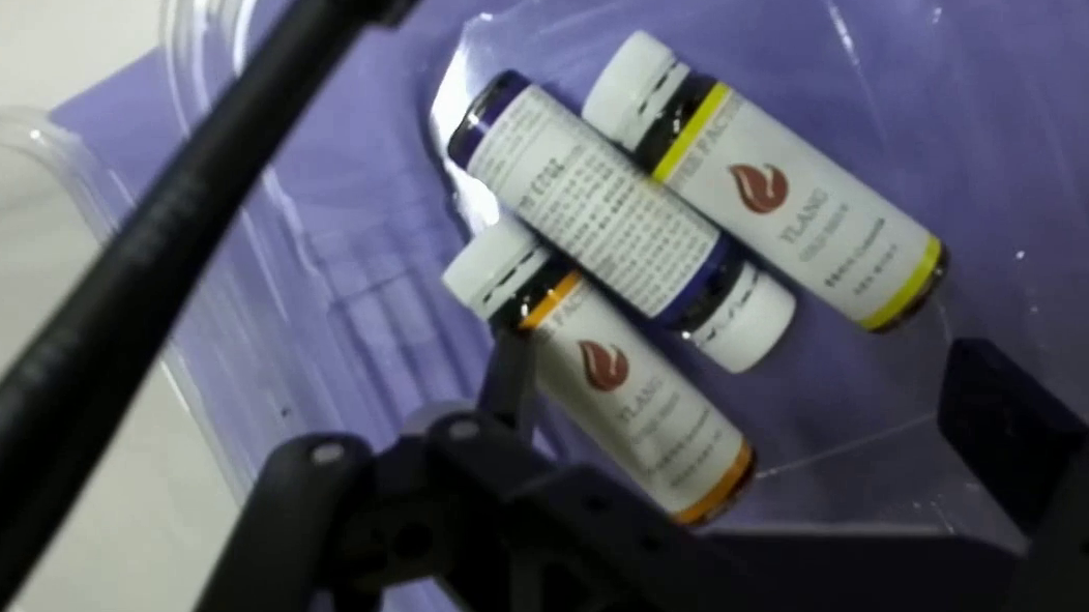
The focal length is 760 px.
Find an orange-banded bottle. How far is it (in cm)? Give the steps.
Location: (619, 387)
Edges: (472, 241), (731, 502)
Size in the image = √((731 − 472)² + (502 − 241)²) = 368 px
Actual size ≈ 7.7 cm
Distance = focal length × actual size / size in the image = 760 × 7.7 / 368 = 15.9 cm
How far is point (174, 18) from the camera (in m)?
0.18
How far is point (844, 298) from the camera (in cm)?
15.4
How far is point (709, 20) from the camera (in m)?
0.17
